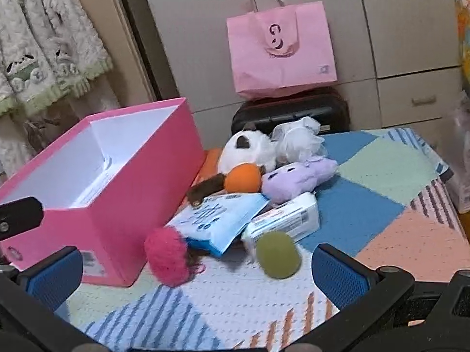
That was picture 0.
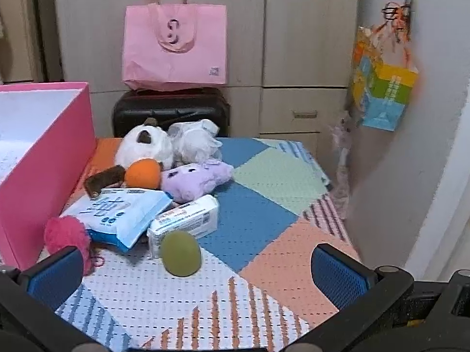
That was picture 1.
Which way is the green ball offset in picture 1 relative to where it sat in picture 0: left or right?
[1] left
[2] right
[1] left
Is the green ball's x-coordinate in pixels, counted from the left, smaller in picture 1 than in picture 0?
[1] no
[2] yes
[2] yes
